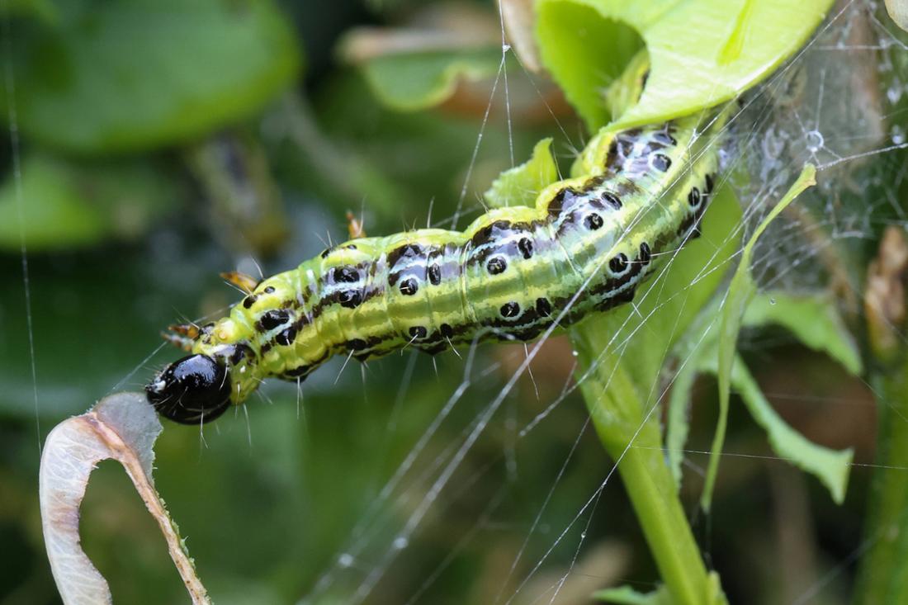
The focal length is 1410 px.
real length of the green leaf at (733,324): 1.4 centimeters.
